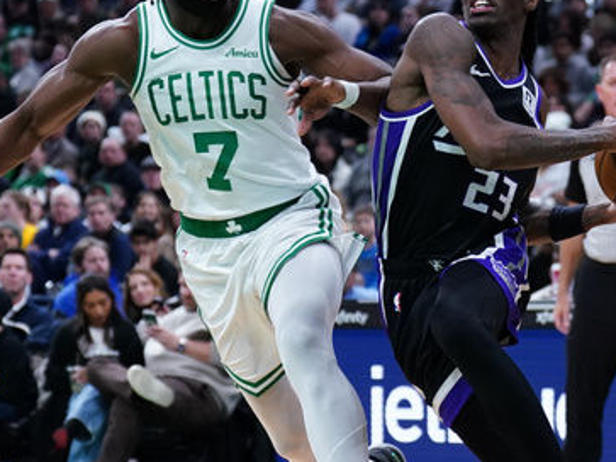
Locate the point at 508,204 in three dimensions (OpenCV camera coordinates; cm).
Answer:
(59, -8, 507)

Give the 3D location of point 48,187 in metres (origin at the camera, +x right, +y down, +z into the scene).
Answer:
(-2.37, -0.39, 16.02)

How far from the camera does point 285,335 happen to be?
4.87m

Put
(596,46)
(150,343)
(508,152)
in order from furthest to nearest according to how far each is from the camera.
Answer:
(596,46) → (150,343) → (508,152)

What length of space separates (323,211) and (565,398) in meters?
3.56

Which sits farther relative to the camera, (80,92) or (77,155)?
(77,155)

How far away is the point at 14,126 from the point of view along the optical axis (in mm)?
5410

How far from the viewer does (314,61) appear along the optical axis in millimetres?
5359

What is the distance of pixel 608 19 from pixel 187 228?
34.4ft

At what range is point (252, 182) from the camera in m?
5.24

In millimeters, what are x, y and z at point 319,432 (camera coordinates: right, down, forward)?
(33, 560, 4828)

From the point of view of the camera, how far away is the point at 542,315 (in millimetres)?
9591

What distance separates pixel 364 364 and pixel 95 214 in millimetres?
3762

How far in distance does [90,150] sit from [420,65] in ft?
38.9

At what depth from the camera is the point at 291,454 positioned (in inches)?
219

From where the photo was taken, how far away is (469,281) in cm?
488

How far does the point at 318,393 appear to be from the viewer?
190 inches

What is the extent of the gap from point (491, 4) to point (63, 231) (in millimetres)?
9260

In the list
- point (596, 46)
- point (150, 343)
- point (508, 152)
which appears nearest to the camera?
point (508, 152)

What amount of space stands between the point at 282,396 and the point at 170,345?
17.4ft

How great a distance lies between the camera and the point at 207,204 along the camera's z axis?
5.27 meters

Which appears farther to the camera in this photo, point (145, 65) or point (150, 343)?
point (150, 343)

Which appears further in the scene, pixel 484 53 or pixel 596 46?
pixel 596 46
